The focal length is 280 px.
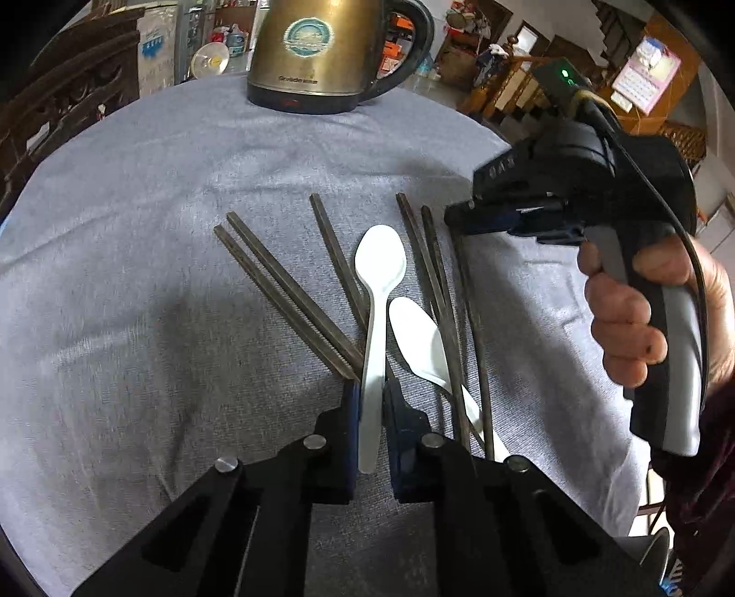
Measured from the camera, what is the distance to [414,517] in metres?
0.113

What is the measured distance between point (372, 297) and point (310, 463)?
0.333ft

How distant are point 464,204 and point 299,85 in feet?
0.788

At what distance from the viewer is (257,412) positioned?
11.8cm

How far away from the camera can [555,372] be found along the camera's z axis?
0.603ft

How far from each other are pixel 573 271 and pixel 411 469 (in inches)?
12.71

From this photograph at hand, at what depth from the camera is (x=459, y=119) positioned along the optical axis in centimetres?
40.8

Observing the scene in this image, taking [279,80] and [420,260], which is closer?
[420,260]

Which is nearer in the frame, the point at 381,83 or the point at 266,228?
the point at 266,228

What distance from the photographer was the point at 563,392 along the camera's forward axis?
6.98 inches

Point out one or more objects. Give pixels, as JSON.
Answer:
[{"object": "dark carved wooden cabinet", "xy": [60, 101]}, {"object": "brass electric kettle", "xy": [322, 51]}]

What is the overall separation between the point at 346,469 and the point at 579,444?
20.6 centimetres

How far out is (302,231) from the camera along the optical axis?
0.174m

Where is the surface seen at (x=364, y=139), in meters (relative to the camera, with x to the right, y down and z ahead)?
(-0.003, -0.186, 0.257)

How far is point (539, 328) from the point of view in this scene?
7.86 inches

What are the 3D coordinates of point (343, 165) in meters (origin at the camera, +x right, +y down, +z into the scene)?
(-0.020, -0.131, 0.221)

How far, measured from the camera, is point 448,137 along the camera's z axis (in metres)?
0.334
